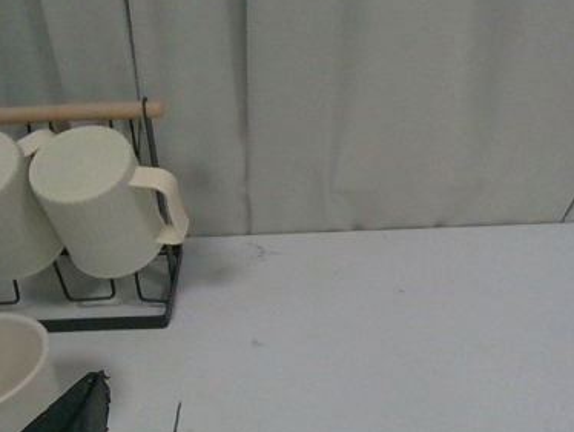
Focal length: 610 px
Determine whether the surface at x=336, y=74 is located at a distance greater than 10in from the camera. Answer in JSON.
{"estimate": true}
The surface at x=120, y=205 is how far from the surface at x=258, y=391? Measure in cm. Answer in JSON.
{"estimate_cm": 17.1}
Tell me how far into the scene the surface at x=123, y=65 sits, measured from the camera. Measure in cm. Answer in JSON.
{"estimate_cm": 52.5}
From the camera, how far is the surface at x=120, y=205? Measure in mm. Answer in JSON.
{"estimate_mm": 439}
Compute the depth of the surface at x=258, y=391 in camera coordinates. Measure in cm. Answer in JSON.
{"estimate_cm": 45.5}
